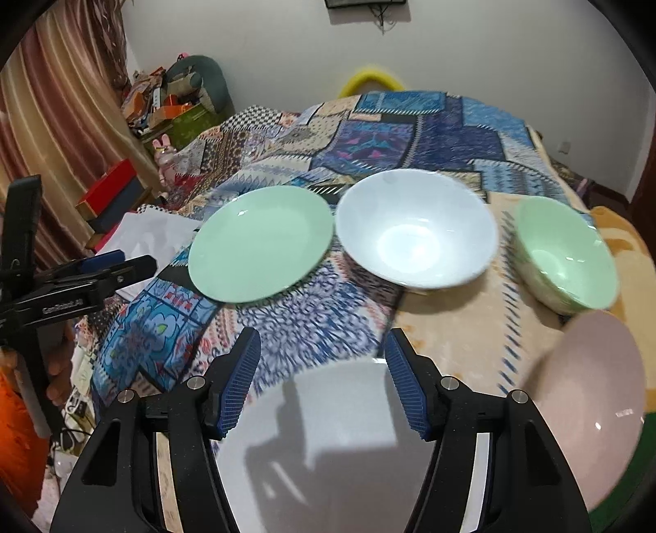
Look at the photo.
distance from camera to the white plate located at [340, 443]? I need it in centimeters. 13.9 cm
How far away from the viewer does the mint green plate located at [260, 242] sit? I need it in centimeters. 30.7 cm
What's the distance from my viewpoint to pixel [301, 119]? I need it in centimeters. 69.3 cm
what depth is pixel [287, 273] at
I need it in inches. 10.3 in
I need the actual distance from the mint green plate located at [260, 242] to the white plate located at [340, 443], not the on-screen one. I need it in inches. 9.5 in
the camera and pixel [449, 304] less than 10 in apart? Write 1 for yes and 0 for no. 1
